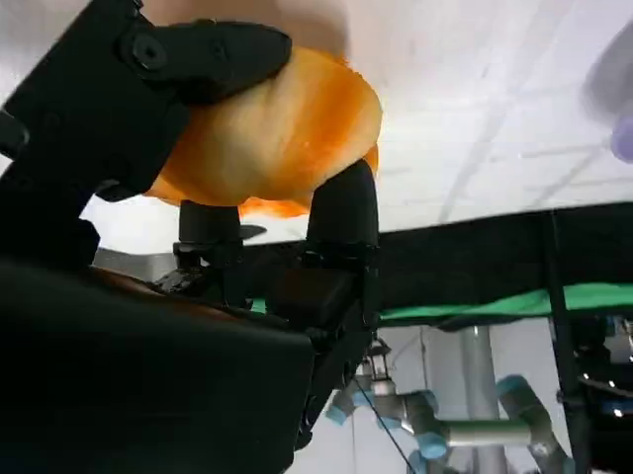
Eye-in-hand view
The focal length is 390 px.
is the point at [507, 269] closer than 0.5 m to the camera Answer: no
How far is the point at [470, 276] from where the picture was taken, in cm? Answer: 78.9
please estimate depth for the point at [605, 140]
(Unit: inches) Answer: 10.2
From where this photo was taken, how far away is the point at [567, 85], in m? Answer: 0.193
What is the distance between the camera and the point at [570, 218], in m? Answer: 0.735
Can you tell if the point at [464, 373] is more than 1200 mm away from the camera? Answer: yes
